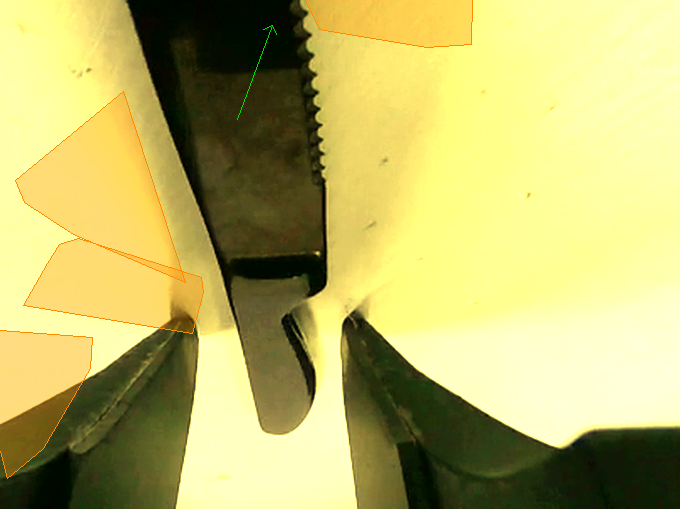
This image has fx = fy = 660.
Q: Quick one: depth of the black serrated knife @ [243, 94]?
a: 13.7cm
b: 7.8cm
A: b
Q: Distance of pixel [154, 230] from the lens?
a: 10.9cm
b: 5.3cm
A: a
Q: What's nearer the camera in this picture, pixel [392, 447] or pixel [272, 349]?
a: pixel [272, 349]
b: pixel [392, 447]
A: b
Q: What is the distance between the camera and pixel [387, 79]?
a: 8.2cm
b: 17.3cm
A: a
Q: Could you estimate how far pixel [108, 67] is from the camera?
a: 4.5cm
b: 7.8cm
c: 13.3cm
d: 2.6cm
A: b
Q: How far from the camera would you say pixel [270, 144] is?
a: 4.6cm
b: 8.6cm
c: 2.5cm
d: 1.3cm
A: b
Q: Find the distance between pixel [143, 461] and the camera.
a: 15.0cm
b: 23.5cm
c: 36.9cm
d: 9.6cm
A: d
